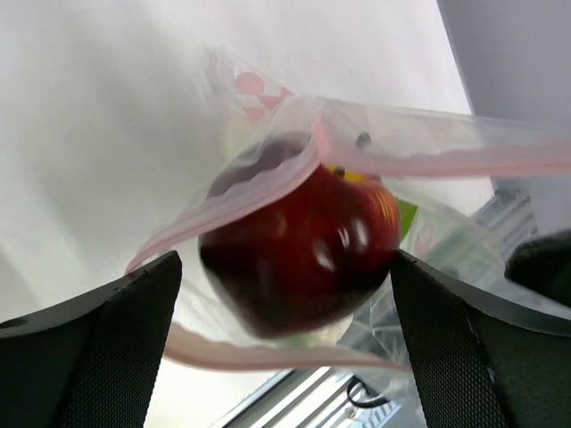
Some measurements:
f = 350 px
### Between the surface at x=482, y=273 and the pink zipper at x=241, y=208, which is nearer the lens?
pink zipper at x=241, y=208

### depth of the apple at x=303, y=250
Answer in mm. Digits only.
122

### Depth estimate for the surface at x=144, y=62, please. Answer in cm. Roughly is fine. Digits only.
30

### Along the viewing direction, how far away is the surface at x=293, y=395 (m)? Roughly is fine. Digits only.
0.38

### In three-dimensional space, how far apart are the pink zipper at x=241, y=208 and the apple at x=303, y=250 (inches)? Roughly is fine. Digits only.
1

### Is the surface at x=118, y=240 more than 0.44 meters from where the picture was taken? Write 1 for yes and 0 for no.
0

